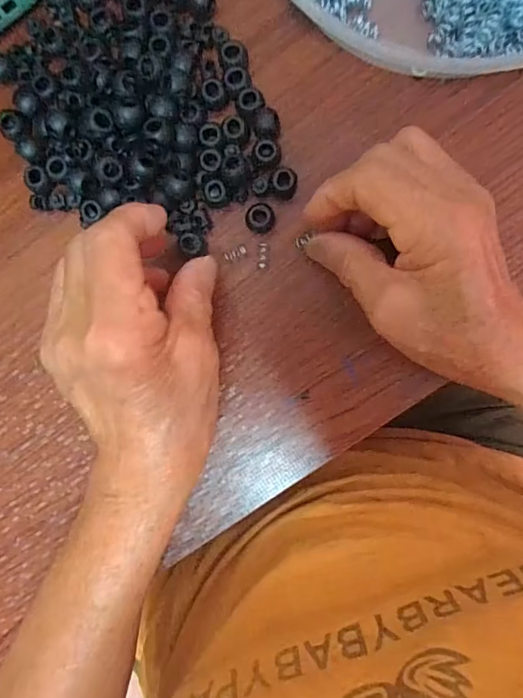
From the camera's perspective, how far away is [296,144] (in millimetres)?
255

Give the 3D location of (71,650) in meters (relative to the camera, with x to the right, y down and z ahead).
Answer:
(-0.082, 0.131, 0.203)

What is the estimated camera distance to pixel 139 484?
0.196 metres

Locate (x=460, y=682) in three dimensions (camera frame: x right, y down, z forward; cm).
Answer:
(7.2, 12.0, 16.8)

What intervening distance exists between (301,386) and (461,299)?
10.1 cm

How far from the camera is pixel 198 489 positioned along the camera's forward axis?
0.263 meters

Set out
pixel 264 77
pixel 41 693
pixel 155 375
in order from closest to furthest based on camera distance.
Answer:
pixel 155 375 < pixel 41 693 < pixel 264 77

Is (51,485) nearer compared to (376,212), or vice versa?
(376,212)

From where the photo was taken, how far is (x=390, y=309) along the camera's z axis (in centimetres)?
19.9

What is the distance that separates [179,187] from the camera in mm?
238

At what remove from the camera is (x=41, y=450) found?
0.269 meters

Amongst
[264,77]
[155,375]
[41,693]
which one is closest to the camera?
[155,375]

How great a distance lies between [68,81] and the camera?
0.250 metres

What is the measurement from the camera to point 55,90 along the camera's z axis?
25.0cm

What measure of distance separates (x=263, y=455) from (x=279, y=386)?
40 mm

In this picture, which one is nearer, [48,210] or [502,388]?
[502,388]

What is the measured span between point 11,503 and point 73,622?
10.0cm

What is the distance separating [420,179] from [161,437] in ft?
0.495

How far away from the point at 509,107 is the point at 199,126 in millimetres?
165

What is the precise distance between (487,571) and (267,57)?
0.917 feet

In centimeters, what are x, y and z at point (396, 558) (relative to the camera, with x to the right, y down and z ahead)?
(6.9, 10.6, 23.7)

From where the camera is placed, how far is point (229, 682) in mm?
203

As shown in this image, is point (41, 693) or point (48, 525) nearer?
point (41, 693)
